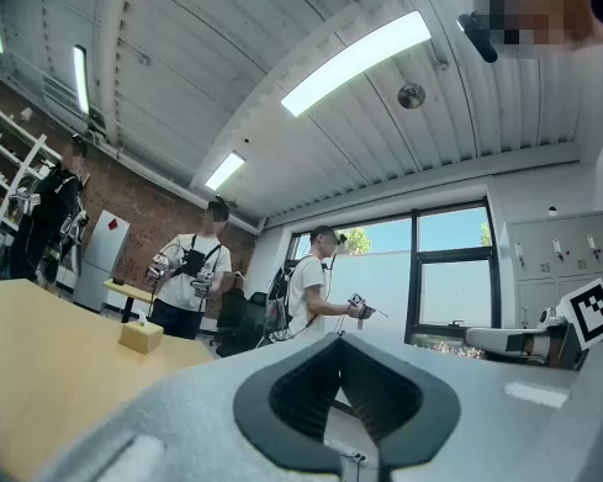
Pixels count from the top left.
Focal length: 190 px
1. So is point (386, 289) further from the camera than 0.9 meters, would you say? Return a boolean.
true
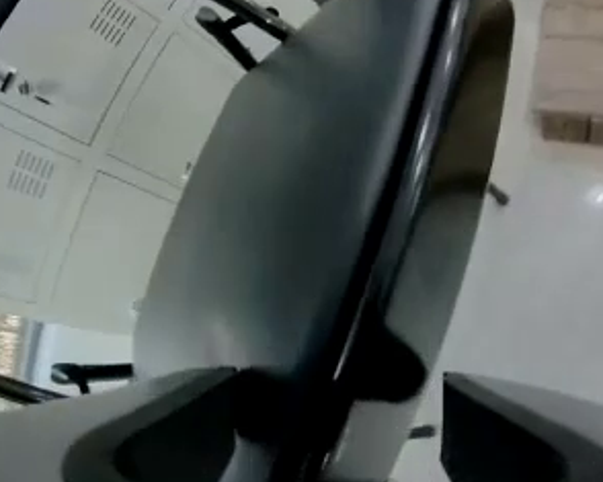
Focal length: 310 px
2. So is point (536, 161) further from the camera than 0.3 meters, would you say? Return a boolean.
true
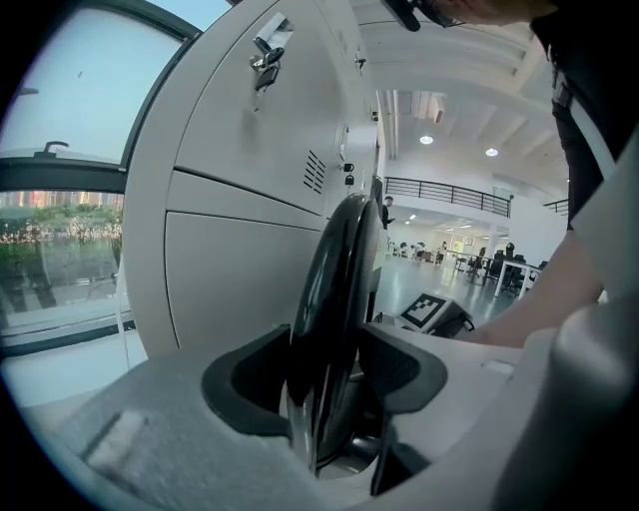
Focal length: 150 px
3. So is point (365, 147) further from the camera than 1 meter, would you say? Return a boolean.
false
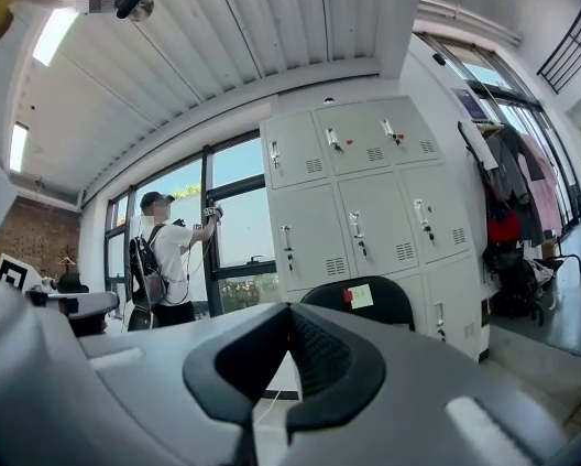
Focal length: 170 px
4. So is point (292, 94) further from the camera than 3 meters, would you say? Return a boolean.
false
